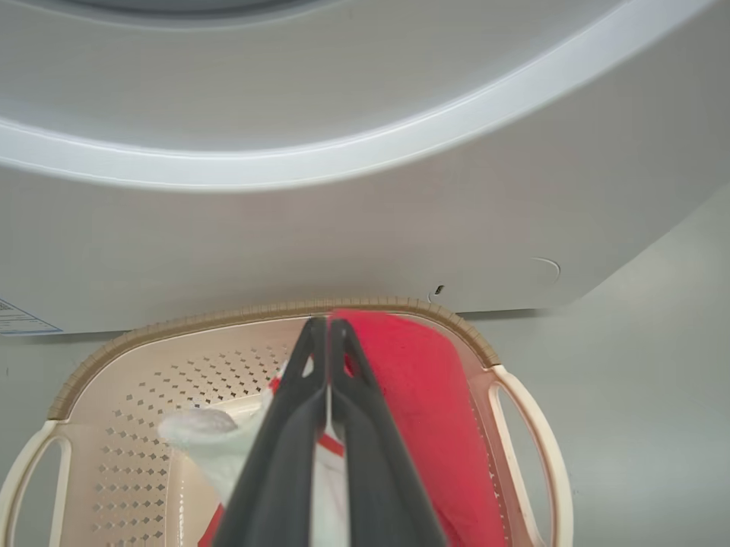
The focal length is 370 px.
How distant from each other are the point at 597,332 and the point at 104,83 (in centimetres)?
50.2

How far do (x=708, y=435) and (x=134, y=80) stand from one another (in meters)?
0.609

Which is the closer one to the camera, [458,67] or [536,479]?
[458,67]

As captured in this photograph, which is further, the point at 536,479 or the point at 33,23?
the point at 536,479

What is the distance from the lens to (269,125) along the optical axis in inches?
7.49

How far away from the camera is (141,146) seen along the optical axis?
191 mm

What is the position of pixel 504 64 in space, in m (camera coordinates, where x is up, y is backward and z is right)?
(0.093, -0.172, 0.061)

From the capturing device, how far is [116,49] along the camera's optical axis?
5.83 inches

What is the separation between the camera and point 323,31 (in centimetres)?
15.4

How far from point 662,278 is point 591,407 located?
0.734ft

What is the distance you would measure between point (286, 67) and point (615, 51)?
142 mm

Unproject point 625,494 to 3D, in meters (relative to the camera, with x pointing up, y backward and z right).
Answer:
(-0.219, -0.367, 0.258)

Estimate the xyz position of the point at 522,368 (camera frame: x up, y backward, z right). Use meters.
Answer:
(-0.101, -0.402, 0.166)

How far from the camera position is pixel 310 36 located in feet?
0.509

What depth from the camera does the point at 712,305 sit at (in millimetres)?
500

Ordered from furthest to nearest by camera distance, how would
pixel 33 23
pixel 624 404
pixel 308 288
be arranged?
pixel 624 404, pixel 308 288, pixel 33 23

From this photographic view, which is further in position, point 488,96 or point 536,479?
point 536,479

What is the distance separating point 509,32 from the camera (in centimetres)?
16.0

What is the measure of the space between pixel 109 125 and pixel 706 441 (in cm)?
61.5

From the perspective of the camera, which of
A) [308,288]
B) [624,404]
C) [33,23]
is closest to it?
[33,23]

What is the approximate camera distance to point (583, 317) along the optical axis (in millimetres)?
447

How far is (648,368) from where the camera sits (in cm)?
43.7

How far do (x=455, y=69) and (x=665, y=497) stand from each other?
46.0 centimetres
